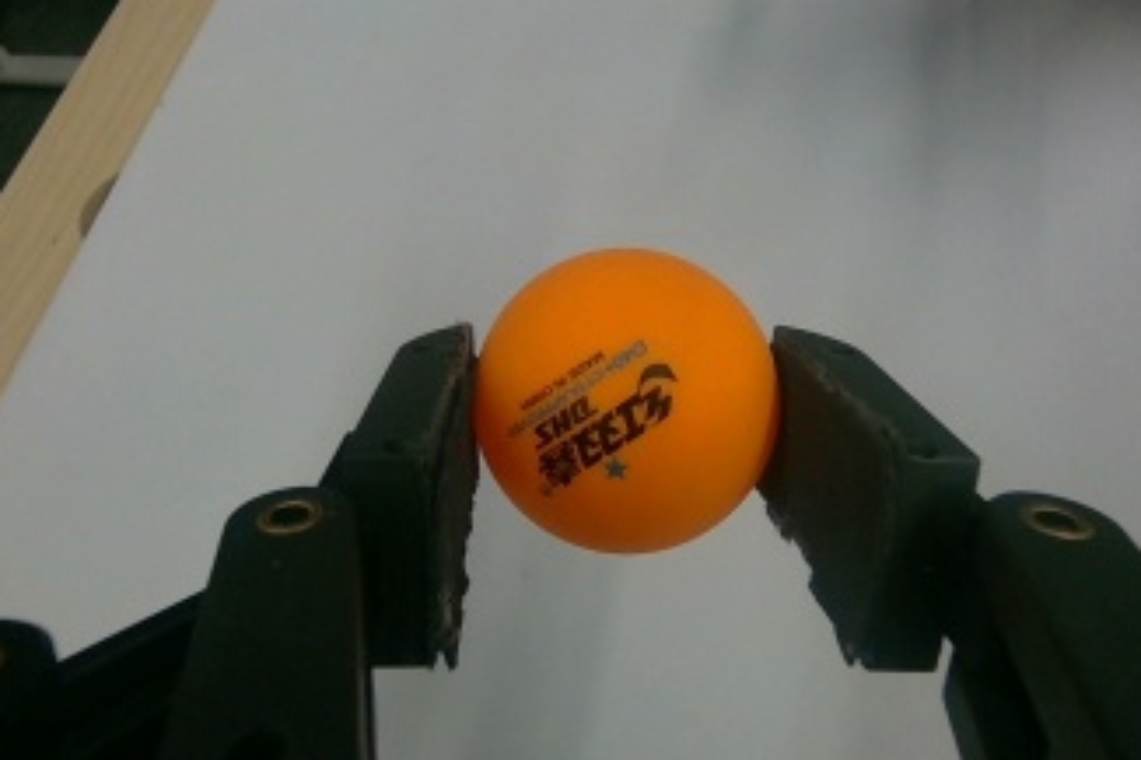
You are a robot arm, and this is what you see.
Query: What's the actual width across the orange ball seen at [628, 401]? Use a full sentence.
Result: To grasp the orange ball seen at [628, 401], the gripper must open about 3.3 cm.
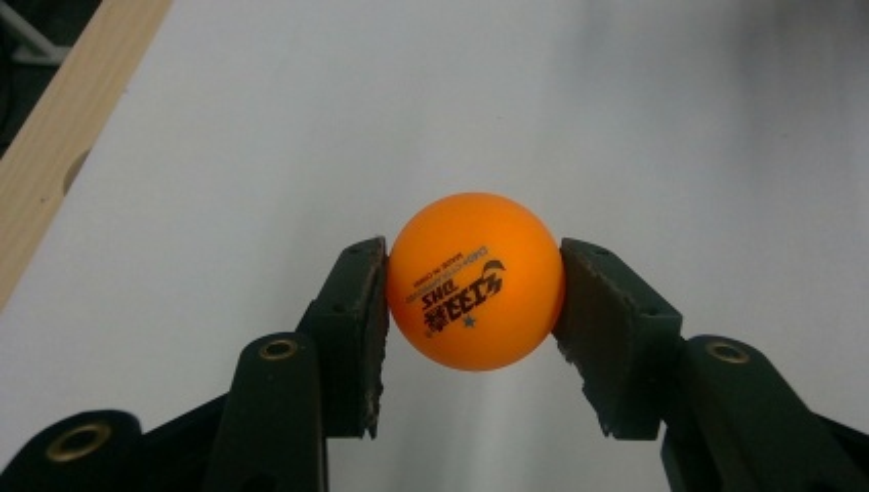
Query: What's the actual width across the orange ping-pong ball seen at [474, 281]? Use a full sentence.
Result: To grasp the orange ping-pong ball seen at [474, 281], the gripper must open about 3.3 cm.
